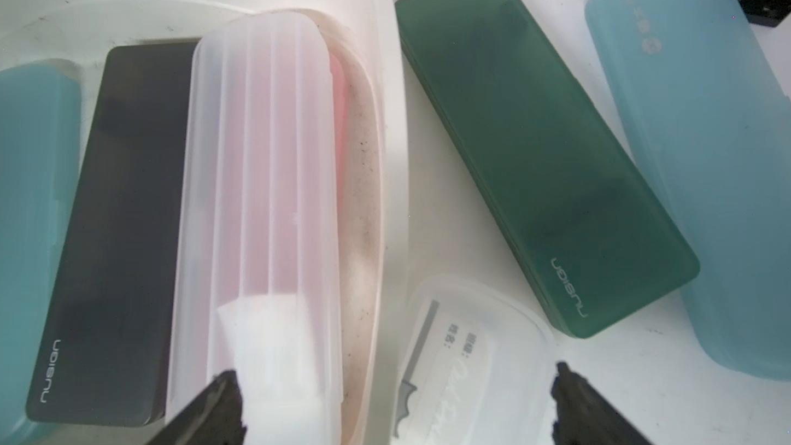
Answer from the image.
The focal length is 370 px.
Would taping a card over the left half of the image leave the light blue case seen at (787, 309) mostly uncovered?
Answer:
Yes
Of the left or right border of the picture, which does the light blue case seen at (787, 309) sit away from?
Answer:
Left
